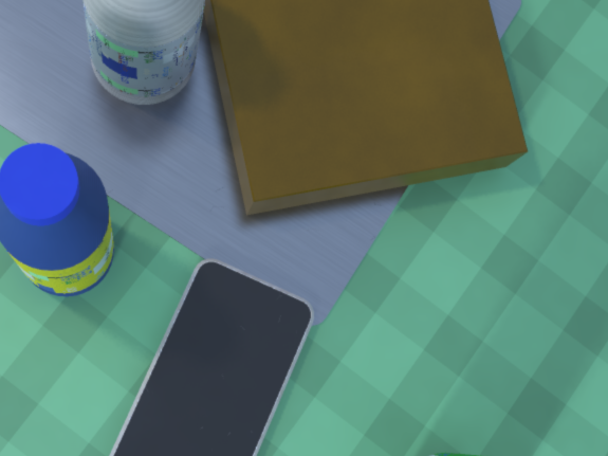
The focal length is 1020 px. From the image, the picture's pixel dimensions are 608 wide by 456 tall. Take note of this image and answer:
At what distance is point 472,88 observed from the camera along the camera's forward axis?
1.823ft

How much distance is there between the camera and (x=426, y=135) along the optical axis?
546 mm

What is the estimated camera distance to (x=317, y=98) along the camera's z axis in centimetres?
54.1

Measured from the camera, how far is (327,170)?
21.03 inches

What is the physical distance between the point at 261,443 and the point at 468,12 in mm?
258

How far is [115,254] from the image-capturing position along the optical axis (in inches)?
21.50

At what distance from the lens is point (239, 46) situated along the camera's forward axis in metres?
0.54

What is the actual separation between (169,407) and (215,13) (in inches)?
8.19

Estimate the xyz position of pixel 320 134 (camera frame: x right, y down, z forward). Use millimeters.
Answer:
(9, -49, 537)

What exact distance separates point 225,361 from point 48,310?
9.8 centimetres

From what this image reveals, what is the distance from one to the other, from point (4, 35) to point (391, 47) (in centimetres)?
21.2

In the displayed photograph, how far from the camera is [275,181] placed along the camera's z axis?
0.53 m

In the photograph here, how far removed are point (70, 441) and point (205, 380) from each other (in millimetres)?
77

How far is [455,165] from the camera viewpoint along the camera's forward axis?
548 millimetres

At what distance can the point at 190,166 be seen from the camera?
1.836ft

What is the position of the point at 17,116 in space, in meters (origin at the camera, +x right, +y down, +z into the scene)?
(-0.156, -0.060, 0.550)

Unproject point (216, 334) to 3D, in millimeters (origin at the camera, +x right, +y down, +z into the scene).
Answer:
(-46, 56, 537)

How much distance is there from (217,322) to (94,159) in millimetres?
111
